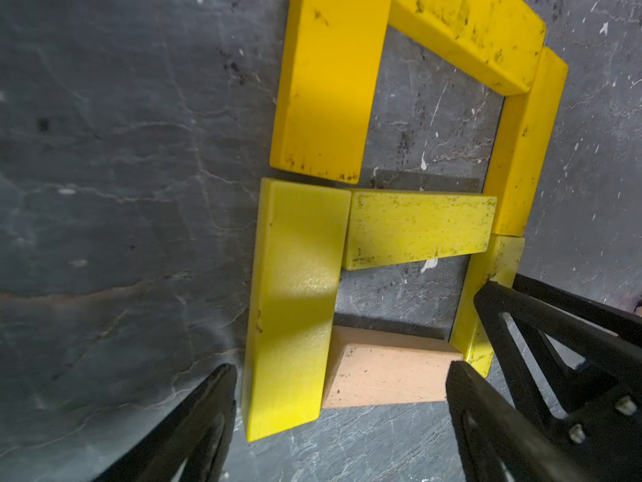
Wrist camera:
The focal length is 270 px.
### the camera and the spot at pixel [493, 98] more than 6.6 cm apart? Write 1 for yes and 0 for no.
1

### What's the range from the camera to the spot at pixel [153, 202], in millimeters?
85

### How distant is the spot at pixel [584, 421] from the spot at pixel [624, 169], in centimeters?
26.5

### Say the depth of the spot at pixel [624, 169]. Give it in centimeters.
23.3

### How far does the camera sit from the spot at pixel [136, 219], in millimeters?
84

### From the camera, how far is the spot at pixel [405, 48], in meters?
0.106

